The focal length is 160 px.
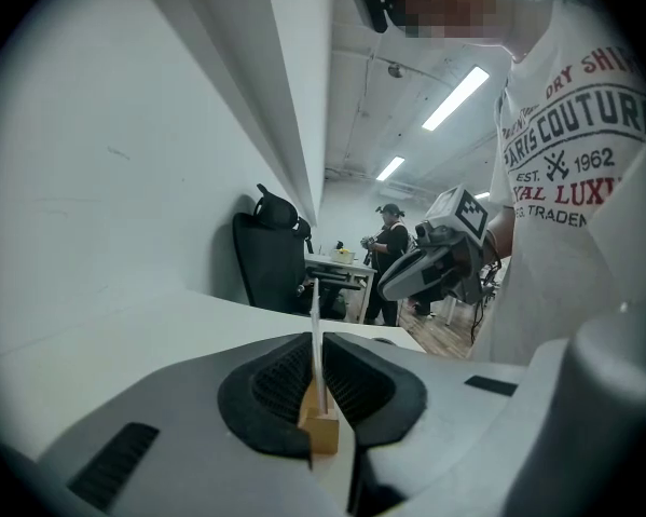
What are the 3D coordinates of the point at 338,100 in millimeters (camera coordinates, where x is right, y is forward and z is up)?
(247, 1877, 2394)

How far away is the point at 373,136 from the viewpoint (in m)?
2.654

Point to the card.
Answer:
(315, 332)

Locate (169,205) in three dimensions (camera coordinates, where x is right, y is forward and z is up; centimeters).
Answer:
(-35.0, 27.7, 11.9)

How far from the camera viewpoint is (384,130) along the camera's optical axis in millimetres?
2422

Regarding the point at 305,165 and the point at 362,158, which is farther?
the point at 362,158

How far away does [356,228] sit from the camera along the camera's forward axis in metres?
4.412

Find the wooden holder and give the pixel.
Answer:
[320, 430]

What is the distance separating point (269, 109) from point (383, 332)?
90.3 centimetres

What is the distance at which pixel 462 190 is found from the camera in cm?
17.0

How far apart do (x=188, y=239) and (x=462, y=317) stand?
433.8 cm

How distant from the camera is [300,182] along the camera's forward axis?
143.4 cm

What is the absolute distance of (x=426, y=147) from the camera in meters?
2.589

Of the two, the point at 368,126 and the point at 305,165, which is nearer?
the point at 305,165

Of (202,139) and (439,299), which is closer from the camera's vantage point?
(439,299)

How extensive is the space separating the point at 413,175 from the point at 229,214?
4.760m

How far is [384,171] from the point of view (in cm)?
351.1

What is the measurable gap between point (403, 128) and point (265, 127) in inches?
114.18

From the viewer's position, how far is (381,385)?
60mm
